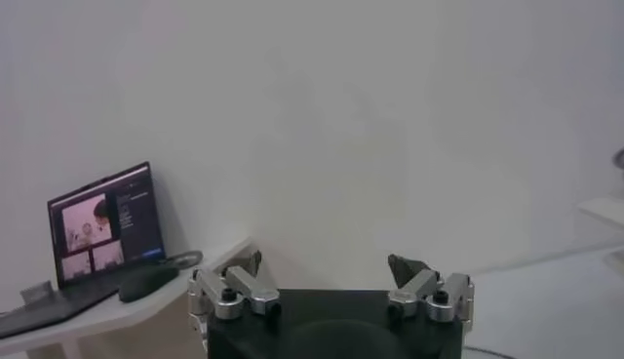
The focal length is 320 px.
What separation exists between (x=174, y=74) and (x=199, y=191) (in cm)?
29.4

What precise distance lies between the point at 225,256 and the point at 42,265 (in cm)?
74.1

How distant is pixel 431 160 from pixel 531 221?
223 mm

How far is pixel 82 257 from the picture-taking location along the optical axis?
85.6 cm

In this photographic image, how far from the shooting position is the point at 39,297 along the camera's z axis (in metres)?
0.821

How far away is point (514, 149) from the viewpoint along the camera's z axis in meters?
0.609

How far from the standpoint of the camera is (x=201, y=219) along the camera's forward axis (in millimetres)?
816

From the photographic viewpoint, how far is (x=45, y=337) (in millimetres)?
498

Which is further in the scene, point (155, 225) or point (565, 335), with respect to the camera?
point (155, 225)

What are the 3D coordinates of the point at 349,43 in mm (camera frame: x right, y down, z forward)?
(74, -285, 663)

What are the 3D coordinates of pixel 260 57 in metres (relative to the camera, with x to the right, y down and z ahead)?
(-0.119, -0.278, 0.720)

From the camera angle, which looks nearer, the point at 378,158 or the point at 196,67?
the point at 378,158

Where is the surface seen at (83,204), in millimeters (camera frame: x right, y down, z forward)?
(-632, 64, 871)

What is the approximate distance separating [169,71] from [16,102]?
1.757ft

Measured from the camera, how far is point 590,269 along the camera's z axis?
1.754 ft

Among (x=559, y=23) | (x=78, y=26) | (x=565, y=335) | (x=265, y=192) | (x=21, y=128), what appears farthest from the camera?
(x=21, y=128)

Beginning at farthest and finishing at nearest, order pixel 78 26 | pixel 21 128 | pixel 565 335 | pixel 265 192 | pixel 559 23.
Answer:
pixel 21 128, pixel 78 26, pixel 265 192, pixel 559 23, pixel 565 335

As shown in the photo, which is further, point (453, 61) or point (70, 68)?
point (70, 68)

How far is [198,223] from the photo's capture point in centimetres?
82.0

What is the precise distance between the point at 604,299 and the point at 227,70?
80.5 centimetres

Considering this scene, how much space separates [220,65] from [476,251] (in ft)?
2.274

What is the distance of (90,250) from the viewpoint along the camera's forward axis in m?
0.850

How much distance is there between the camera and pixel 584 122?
574mm
